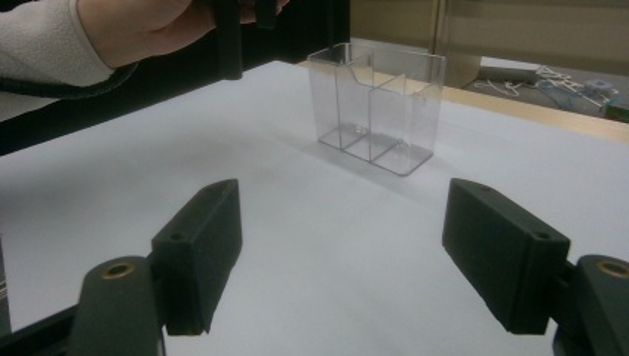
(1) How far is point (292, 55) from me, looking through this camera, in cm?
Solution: 119.8
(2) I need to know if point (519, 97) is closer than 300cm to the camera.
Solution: yes
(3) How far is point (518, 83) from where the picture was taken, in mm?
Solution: 2032
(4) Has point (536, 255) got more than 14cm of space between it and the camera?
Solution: no
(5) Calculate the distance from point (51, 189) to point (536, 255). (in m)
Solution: 0.459
